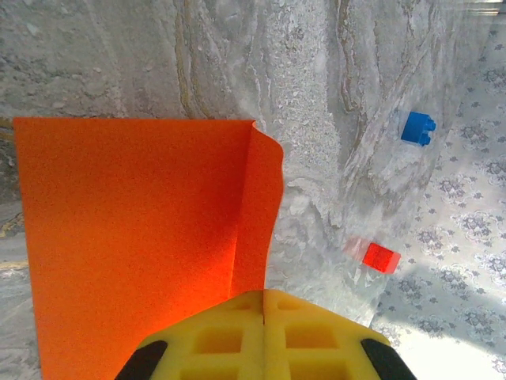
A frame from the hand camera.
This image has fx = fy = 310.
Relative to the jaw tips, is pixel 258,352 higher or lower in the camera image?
Pixel 258,352 is lower in the camera image.
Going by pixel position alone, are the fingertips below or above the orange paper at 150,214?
The fingertips appear below the orange paper at 150,214 in the picture.
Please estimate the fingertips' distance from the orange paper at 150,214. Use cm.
About 5.6cm straight-line.
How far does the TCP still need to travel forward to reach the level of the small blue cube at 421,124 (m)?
0.266m along the approach axis.
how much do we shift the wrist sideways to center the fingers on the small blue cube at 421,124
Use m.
Should be 0.174m to the right.
